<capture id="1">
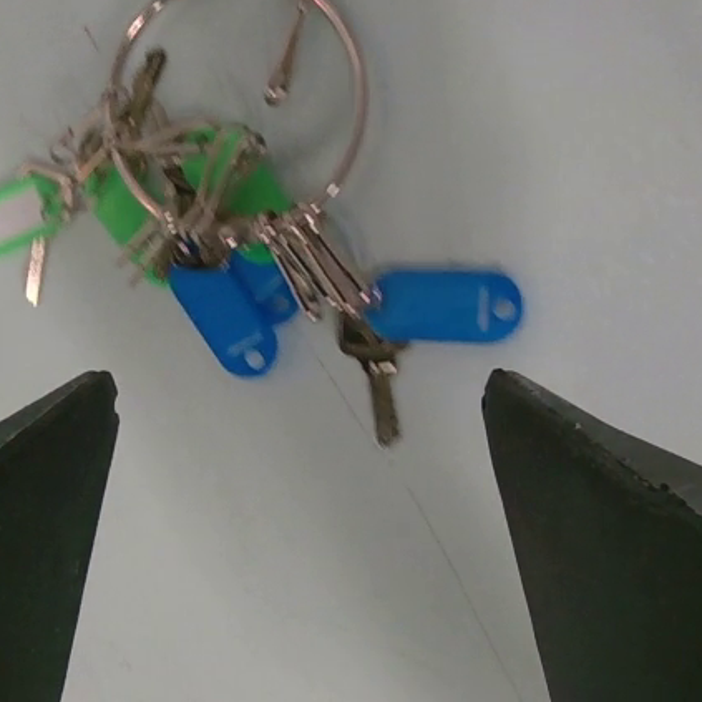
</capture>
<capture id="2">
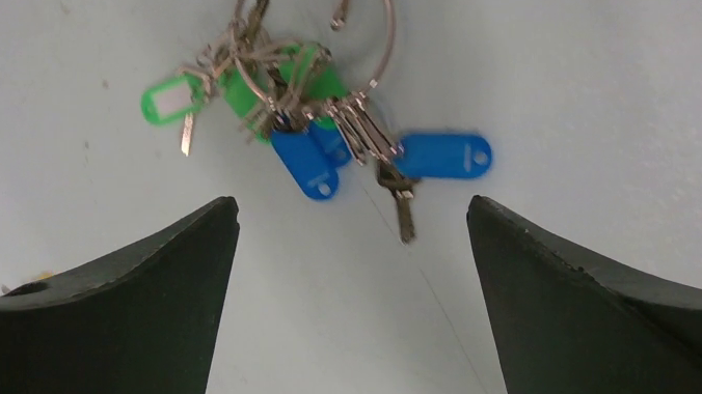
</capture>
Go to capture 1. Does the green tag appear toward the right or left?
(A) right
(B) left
(B)
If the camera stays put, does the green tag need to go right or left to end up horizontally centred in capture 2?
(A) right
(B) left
(A)
